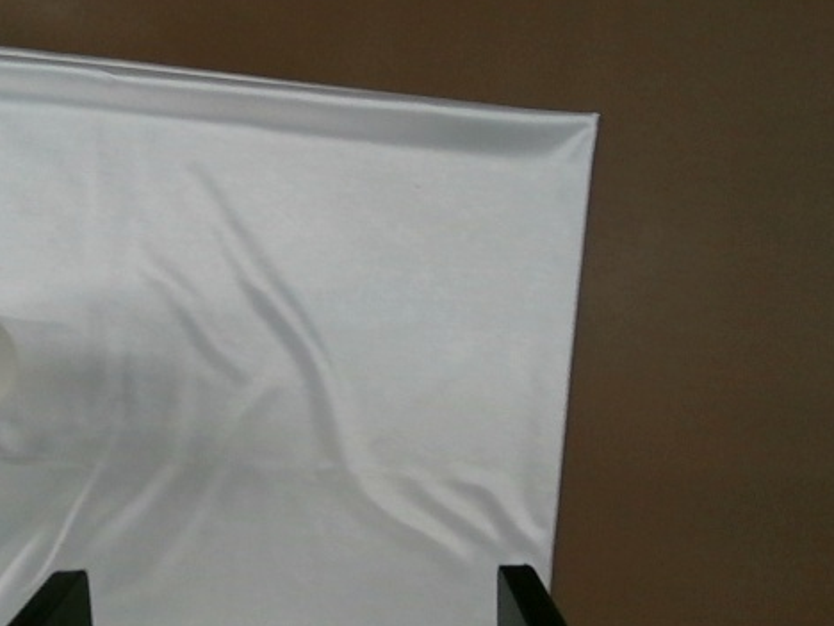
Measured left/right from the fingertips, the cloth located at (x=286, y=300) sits 1.3 inches to the left.
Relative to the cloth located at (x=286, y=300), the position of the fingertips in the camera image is lower.
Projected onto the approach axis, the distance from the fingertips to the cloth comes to 17.4 inches.
